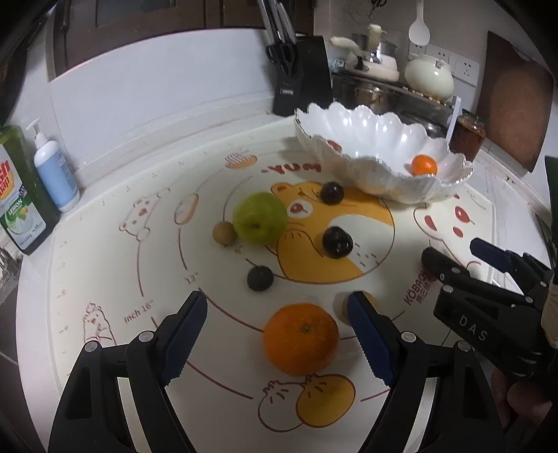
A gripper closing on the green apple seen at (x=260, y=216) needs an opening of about 5 cm.
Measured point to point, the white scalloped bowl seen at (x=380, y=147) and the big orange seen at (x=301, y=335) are 38 cm apart.
